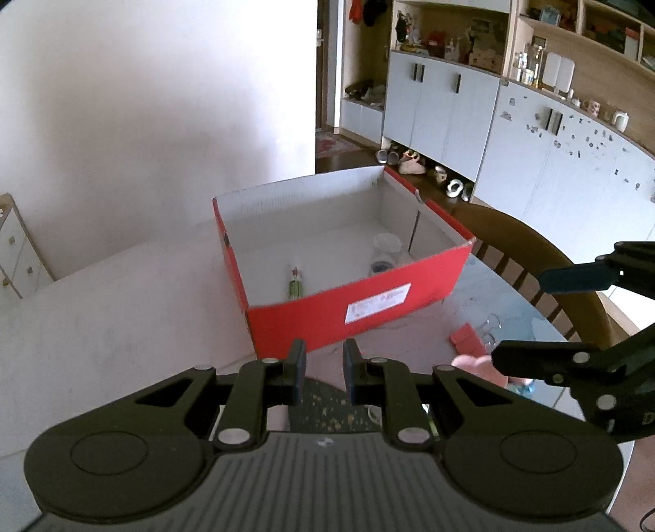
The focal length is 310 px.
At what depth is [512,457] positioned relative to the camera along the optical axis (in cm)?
4.4

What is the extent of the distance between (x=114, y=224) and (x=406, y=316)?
1.072 meters

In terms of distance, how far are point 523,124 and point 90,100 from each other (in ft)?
6.646

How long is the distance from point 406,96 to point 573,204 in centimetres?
140.2

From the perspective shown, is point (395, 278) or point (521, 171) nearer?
point (395, 278)

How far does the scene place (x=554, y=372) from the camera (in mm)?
94

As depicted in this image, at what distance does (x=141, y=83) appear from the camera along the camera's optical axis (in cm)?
70.2

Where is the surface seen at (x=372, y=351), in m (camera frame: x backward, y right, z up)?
(-0.338, 0.054, -0.090)

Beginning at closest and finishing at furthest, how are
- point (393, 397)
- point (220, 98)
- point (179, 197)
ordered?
point (393, 397)
point (220, 98)
point (179, 197)

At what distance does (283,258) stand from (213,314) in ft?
0.432

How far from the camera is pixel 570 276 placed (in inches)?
5.76

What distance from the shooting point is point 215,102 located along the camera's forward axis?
900 mm

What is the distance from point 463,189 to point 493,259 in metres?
1.611

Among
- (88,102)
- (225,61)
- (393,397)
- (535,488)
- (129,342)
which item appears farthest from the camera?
(225,61)

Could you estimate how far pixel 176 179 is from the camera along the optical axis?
99.3 centimetres

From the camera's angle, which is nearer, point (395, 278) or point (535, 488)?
point (535, 488)

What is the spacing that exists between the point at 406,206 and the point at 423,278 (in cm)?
14.9

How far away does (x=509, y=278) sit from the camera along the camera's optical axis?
0.560 metres

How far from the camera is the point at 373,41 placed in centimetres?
221.0

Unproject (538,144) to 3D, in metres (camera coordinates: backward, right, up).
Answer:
(-1.315, 1.212, 0.726)

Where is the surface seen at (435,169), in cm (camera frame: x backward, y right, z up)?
(-206.2, 81.8, 75.6)

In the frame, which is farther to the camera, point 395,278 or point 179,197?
point 179,197

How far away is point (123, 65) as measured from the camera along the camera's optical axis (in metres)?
0.624
